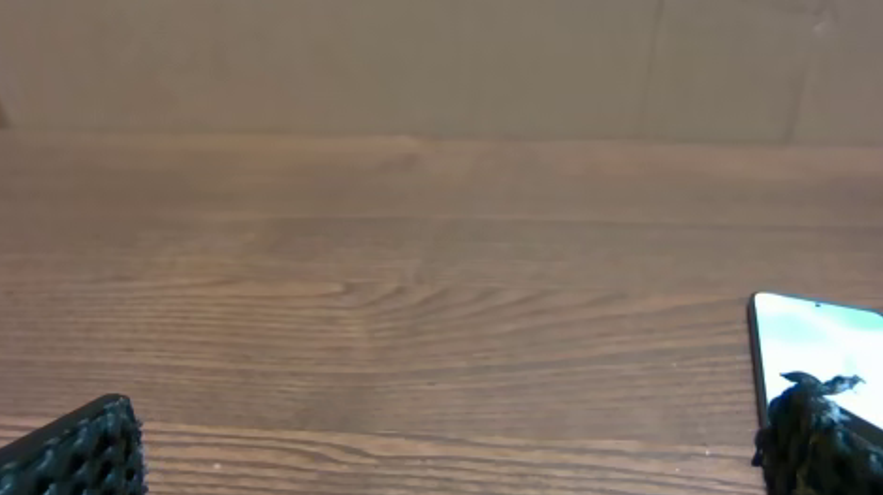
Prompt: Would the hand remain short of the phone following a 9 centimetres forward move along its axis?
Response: Yes.

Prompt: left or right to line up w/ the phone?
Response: Right.

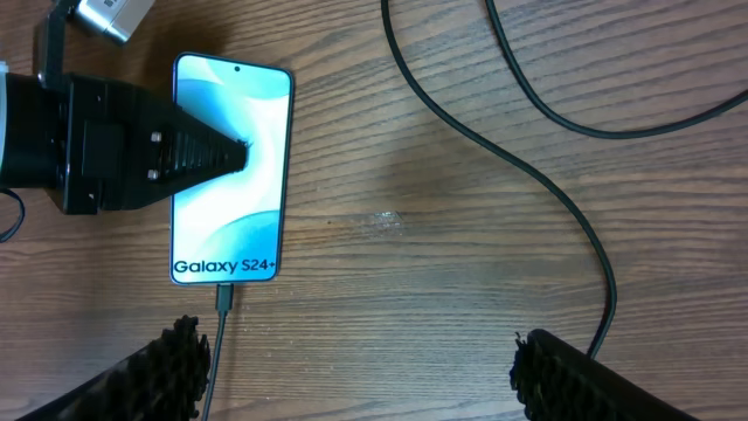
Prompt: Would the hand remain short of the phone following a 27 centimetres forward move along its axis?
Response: No.

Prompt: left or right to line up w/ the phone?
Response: Left.

